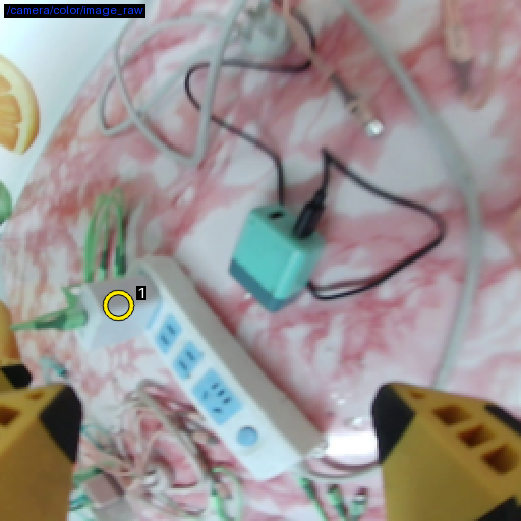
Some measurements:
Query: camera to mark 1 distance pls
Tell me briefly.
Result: 21.0 cm or so.
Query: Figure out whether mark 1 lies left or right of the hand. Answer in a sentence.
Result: I'd say left.
